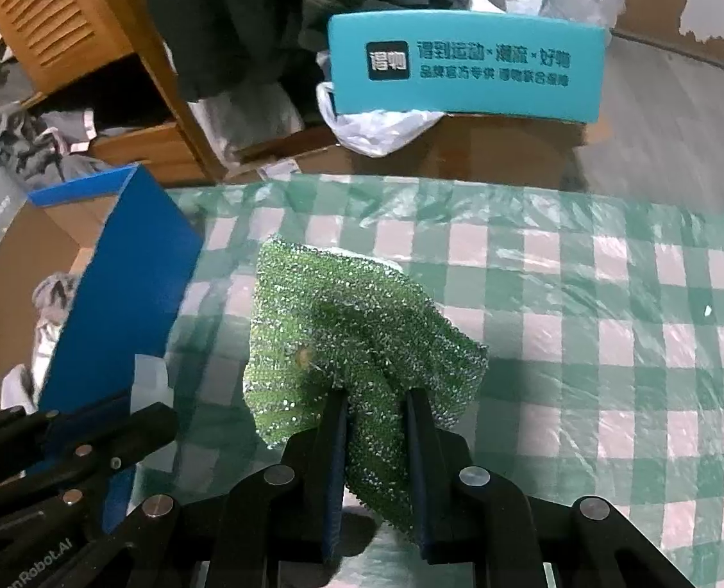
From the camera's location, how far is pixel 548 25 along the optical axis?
1.152 ft

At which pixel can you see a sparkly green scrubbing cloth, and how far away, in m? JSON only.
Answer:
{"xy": [343, 331], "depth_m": 0.133}

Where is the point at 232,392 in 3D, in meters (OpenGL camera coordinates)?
(-0.096, -0.072, -0.276)

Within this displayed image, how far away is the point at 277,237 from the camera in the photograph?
1.089ft

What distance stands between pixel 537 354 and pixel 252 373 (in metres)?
0.210

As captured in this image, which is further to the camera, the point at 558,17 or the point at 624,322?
the point at 558,17

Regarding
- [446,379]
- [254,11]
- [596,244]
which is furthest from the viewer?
[254,11]

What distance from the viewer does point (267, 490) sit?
72 millimetres

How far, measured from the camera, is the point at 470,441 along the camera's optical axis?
0.248 m

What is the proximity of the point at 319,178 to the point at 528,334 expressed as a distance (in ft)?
0.733

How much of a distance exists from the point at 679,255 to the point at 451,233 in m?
0.207

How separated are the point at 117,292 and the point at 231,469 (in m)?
0.156

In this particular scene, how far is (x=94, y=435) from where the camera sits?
116 millimetres

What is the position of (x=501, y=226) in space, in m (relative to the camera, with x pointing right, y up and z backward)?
(0.113, 0.055, -0.304)

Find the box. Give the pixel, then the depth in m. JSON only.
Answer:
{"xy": [125, 299], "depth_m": 0.268}

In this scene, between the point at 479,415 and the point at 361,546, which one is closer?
the point at 361,546

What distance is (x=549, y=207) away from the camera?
0.295 m

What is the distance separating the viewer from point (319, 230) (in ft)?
1.091

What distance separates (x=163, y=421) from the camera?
0.146m
